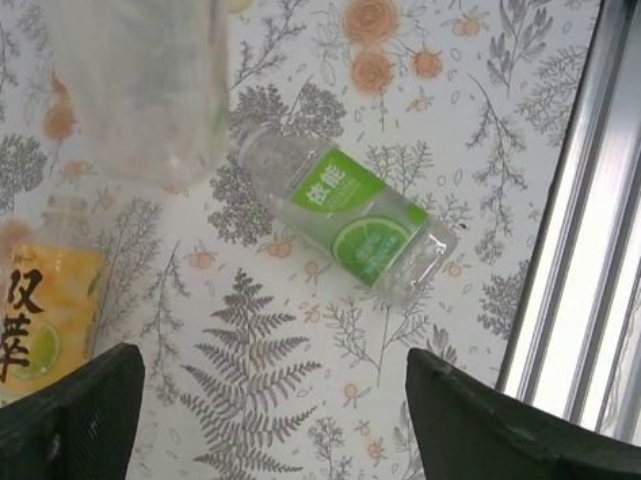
(1) If the green-labelled bottle at (353, 221) drifted to the left in the image, would it gain clearance from the amber bottle at (37, 324)?
Solution: No
(2) In a horizontally flipped copy of this image, which side of the green-labelled bottle at (353, 221) would the amber bottle at (37, 324) be on, right or left?
Solution: Right
